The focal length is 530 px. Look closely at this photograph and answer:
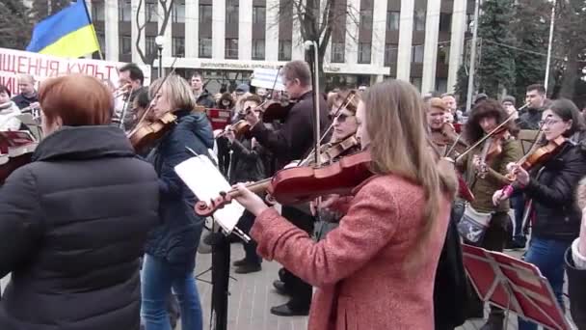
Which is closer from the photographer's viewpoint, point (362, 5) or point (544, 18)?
point (544, 18)

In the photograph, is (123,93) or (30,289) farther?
(123,93)

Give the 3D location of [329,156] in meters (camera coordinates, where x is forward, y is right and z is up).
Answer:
(2.76, 0.19, 0.04)

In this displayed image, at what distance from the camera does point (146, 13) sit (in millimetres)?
41750

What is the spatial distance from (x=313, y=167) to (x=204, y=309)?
299 cm

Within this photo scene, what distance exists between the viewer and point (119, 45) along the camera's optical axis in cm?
4209

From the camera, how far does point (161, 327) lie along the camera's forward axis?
322 cm

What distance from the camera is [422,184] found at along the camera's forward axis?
5.59ft

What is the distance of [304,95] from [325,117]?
0.92ft

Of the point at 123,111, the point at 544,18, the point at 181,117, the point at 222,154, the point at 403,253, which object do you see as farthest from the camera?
the point at 544,18

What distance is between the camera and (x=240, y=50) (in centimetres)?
4175

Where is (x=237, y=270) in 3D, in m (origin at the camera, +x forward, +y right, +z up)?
(5.51, -0.57, -1.09)

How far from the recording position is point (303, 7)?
2612 centimetres

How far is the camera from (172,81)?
336 cm

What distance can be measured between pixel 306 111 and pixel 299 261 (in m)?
2.54

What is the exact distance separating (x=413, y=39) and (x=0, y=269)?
4348cm

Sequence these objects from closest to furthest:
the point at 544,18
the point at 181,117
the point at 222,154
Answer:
the point at 181,117
the point at 222,154
the point at 544,18

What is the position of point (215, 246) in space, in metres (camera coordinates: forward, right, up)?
(3.00, -0.44, -0.46)

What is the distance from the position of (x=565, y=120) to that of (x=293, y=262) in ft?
8.87

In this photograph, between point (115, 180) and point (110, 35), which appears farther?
point (110, 35)

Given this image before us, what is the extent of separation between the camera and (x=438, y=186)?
5.72 feet

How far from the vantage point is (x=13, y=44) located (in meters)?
33.5

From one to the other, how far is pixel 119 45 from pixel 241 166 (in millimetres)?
39435
